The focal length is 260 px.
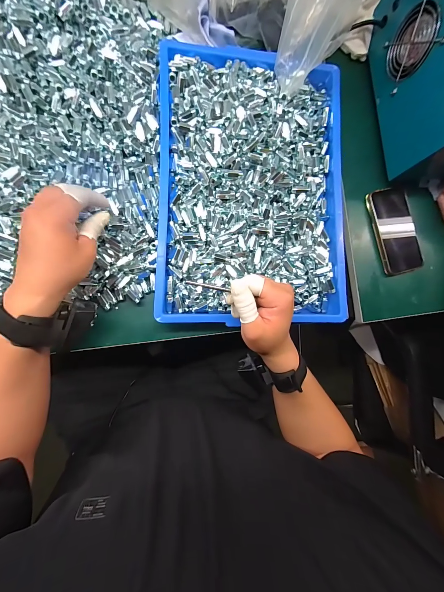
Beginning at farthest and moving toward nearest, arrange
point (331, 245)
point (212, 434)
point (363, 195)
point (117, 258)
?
1. point (363, 195)
2. point (331, 245)
3. point (117, 258)
4. point (212, 434)

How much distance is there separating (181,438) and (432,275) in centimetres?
52.0

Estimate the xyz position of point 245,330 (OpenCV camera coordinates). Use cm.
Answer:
(2.8, 4.0, 29.6)

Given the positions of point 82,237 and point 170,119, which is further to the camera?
point 170,119

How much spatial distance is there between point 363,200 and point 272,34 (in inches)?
12.64

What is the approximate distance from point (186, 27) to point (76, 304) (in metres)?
0.476

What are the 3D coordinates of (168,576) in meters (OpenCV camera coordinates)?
(-0.034, 0.179, 0.163)

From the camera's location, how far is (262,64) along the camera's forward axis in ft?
1.355

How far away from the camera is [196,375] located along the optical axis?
543 millimetres

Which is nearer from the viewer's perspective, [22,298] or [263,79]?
[22,298]

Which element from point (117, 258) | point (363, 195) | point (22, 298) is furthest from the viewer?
point (363, 195)

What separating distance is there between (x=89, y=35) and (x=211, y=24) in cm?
18.7

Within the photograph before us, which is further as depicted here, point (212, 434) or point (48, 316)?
point (212, 434)

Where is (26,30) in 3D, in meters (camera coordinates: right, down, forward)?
(-0.289, -0.392, 0.377)

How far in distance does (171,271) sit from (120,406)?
274 millimetres

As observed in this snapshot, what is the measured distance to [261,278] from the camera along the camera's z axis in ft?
0.986

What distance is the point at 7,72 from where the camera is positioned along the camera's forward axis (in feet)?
1.215

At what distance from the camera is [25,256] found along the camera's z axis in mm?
265

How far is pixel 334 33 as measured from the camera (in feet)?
1.352

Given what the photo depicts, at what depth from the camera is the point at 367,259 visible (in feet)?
1.506

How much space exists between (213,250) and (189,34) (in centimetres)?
36.6

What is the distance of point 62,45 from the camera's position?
0.386 meters

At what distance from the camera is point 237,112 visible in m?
0.382
